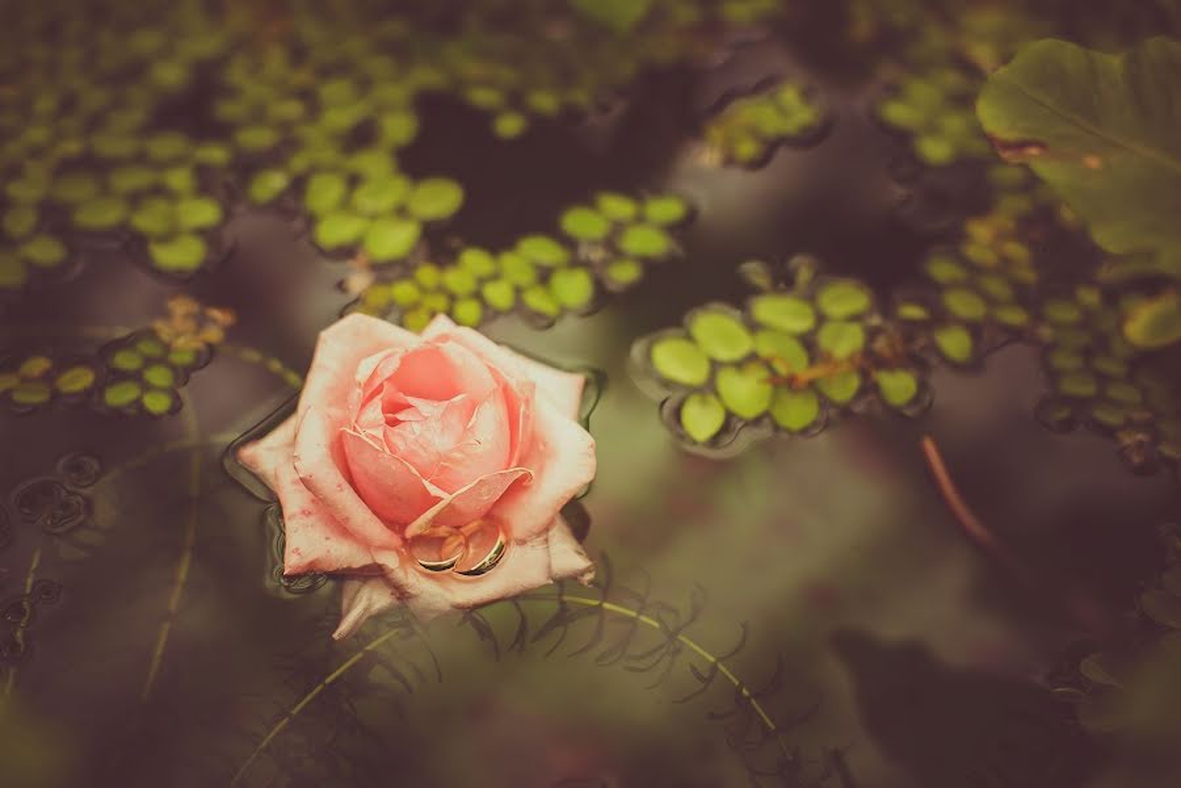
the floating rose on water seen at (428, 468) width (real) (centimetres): 10
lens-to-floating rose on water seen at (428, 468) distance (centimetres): 32
